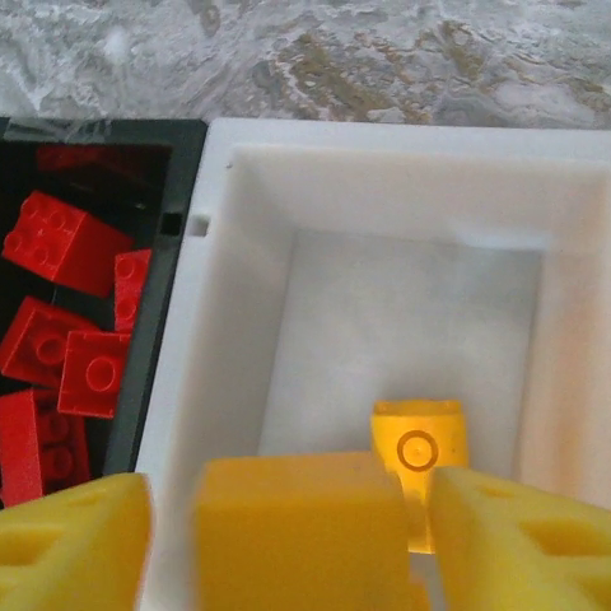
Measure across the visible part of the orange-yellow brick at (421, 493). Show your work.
True size: about 4.8 cm
Edges: (418, 399), (424, 551)
Apparent size = sqrt((424 - 418)^2 + (551 - 399)^2) = 152 px
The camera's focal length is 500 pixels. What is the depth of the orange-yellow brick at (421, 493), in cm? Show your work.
Distance from the camera = focal length * true size / apparent size = 500 * 4.8 / 152 = 15.8 cm
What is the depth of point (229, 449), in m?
0.18
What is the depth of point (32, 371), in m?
0.21
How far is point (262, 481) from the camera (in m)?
0.10
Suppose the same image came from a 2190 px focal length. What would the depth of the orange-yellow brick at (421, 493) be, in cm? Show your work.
Distance from the camera = focal length * true size / apparent size = 2190 * 4.8 / 152 = 69.2 cm
